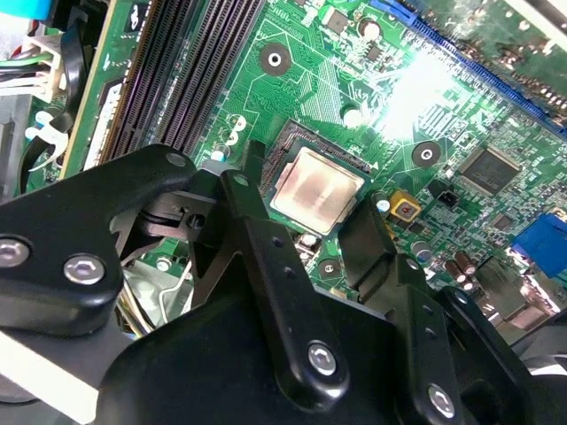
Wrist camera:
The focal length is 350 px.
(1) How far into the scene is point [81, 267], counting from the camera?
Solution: It's roughly 6.3 centimeters from the lens.
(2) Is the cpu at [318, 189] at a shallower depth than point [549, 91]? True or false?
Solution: False
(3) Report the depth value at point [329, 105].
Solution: Estimated at 14.2 centimeters.
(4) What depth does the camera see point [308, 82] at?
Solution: Point [308, 82] sits about 13.8 centimeters away.
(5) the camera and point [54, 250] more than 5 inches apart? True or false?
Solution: False
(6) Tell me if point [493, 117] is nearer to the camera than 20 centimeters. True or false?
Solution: True
